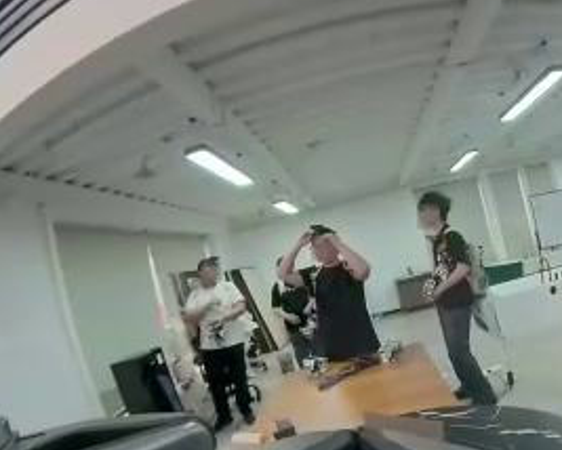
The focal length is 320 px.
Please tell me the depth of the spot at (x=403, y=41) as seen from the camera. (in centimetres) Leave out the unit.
224.8
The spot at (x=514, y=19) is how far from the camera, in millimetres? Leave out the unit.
1918
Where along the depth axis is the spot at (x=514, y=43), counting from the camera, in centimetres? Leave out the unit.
221.3
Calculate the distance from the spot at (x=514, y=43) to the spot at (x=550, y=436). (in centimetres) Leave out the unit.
316.3
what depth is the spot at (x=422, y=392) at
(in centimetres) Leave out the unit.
127.1
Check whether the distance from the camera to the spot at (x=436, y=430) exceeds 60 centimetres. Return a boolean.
false
